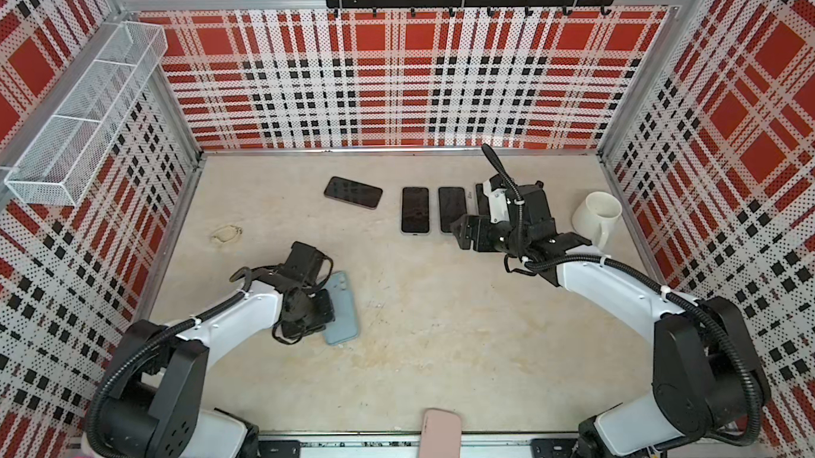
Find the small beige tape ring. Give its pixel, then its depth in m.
(228, 233), 1.056 m
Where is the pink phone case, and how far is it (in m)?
(440, 441), 0.759 m
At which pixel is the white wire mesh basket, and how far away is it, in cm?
(76, 140), 72.8 cm
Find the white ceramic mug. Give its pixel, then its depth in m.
(595, 218), 0.991 m
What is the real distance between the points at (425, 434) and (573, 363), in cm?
33.2
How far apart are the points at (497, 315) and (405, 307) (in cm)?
20.0
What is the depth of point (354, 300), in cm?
94.1
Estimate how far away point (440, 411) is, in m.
0.80
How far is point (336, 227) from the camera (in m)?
1.08
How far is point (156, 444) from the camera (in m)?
0.42
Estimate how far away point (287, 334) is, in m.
0.81
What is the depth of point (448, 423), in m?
0.77
